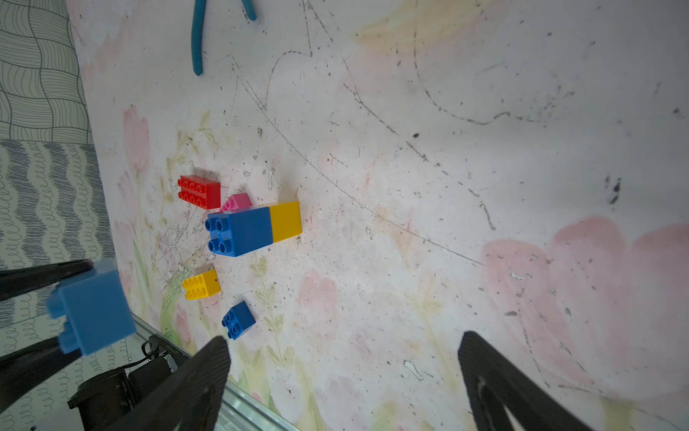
From this photo, how wide is the red brick at (199, 193)?
Answer: It measures about 3.4 centimetres.
In this picture, how far from the camera is the red brick at (199, 193)?
Answer: 30.2 centimetres from the camera.
What depth would a depth sensor at the camera report for the yellow brick at (200, 285)?
Answer: 34.3 centimetres.
Give an estimate of the distance between the yellow brick at (200, 285) and the red brick at (199, 193).
Answer: Roughly 12.9 centimetres in a straight line.
